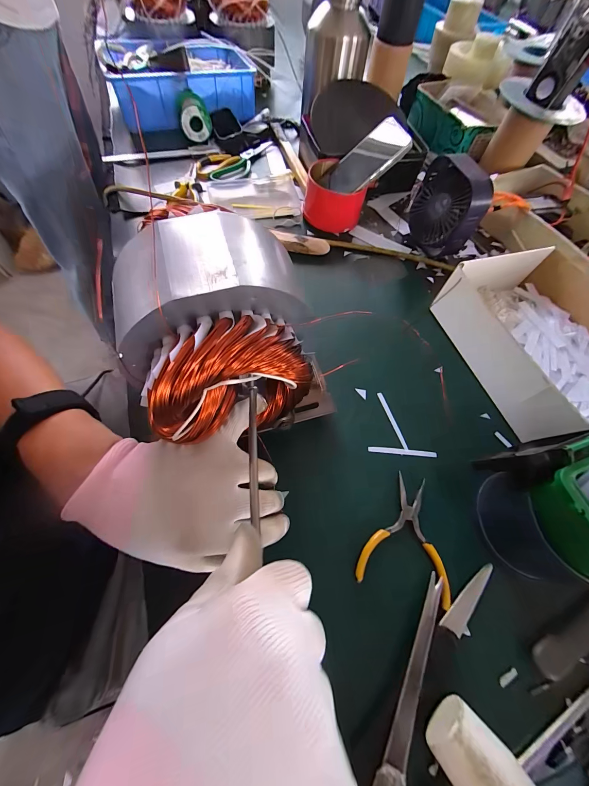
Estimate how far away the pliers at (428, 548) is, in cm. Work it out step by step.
Edges: (398, 471), (359, 582)
Actual size parallel to the image plane ≈ 12.0 cm
Apparent size = sqrt((398 - 359)^2 + (582 - 471)^2) = 118 px
Focal length ≈ 290 px
Distance from the camera = focal length * actual size / apparent size = 290 * 12.0 / 118 = 29.5 cm
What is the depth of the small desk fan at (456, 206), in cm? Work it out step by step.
Edges: (472, 159), (425, 254)
Actual size parallel to the image plane ≈ 16.8 cm
Apparent size = sqrt((472 - 425)^2 + (254 - 159)^2) = 106 px
Distance from the camera = focal length * actual size / apparent size = 290 * 16.8 / 106 = 46.0 cm
